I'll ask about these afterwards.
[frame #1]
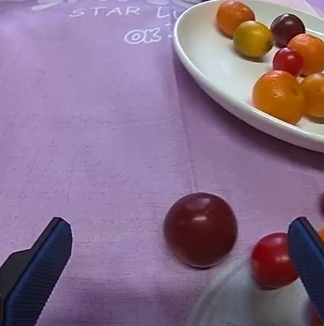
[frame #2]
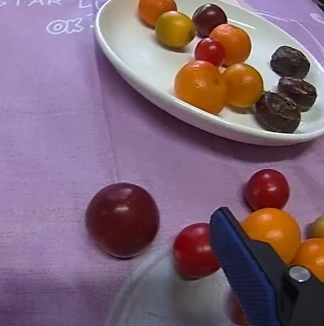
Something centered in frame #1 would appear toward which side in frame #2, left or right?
Left
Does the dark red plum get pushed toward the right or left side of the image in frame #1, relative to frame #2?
Right
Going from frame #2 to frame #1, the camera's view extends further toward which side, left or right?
Left
